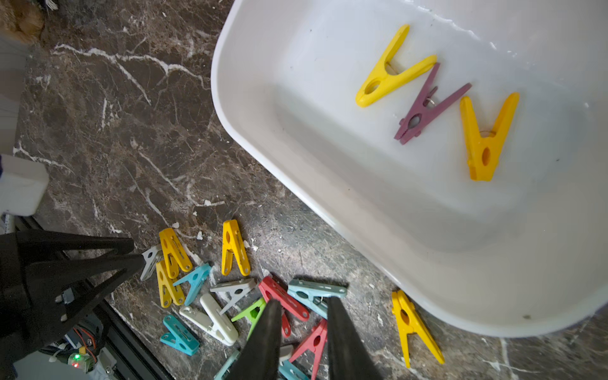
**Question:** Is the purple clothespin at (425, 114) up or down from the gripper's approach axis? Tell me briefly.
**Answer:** It's up.

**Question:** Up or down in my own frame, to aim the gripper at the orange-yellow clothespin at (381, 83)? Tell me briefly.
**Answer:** It's up.

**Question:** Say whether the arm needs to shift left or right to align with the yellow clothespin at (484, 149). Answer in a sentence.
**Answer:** Relative to the end effector, the yellow clothespin at (484, 149) falls on the right.

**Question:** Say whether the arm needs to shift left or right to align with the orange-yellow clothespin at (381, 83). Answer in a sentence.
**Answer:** Relative to the end effector, the orange-yellow clothespin at (381, 83) falls on the right.

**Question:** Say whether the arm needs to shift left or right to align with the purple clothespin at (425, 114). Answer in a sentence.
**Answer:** Relative to the end effector, the purple clothespin at (425, 114) falls on the right.

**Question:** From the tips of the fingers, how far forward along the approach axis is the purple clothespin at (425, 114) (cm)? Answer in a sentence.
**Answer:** The remaining forward travel before the fingers are even with the purple clothespin at (425, 114) is 9.6 centimetres.

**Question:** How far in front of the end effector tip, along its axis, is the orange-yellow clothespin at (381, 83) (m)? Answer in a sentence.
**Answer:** Measured along the approach axis, the fingertips are short of the orange-yellow clothespin at (381, 83) by 0.112 metres.

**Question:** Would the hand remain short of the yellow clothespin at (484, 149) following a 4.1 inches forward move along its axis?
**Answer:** No.

